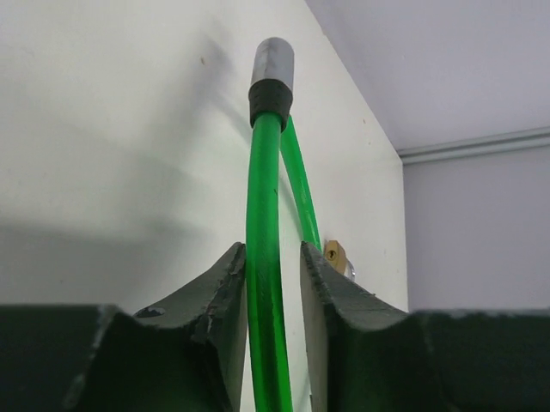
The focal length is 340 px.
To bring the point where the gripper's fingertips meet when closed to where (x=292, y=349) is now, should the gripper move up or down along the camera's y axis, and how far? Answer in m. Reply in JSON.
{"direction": "down", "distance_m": 0.083}

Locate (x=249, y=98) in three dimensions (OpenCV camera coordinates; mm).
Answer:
(-12, -52, 158)

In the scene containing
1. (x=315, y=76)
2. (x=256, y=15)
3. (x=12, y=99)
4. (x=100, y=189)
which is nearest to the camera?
(x=12, y=99)

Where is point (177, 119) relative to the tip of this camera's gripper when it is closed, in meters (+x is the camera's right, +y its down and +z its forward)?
(-0.048, -0.062, 0.016)

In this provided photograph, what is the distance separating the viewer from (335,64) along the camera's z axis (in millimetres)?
374

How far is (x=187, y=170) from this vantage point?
0.552ft

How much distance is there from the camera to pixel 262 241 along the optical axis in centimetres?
11.4

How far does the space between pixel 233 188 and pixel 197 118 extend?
0.146ft

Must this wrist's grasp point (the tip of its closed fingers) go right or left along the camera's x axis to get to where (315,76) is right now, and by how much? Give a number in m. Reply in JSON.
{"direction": "right", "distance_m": 0.039}

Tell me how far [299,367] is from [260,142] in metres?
0.186

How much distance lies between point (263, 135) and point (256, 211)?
0.122ft

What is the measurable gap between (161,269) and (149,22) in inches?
4.50

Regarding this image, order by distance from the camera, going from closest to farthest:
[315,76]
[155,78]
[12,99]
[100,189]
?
[12,99] → [100,189] → [155,78] → [315,76]

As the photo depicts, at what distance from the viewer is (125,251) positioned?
135mm

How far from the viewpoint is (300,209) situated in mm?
247

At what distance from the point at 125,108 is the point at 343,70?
317mm

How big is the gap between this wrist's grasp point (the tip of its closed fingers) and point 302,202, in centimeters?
9.8

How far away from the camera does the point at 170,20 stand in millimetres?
166

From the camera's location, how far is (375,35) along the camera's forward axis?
1.295 feet

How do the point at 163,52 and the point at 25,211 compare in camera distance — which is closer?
the point at 25,211

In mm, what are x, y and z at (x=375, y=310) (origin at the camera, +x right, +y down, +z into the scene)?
(22, 22, 74)

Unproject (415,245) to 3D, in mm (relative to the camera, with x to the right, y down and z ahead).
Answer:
(280, 71, 672)

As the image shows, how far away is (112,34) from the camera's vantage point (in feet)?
0.451

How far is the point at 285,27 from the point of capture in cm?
27.6

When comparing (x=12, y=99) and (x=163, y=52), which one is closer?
(x=12, y=99)

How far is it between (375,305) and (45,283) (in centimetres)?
10.4

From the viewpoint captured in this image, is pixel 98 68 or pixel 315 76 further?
pixel 315 76
